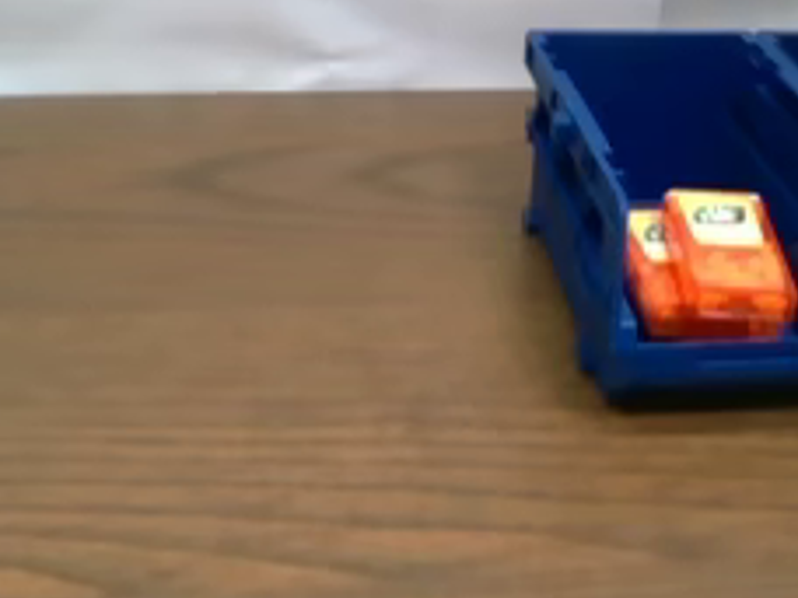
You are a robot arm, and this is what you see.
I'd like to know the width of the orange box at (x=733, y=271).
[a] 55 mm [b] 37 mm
[b] 37 mm
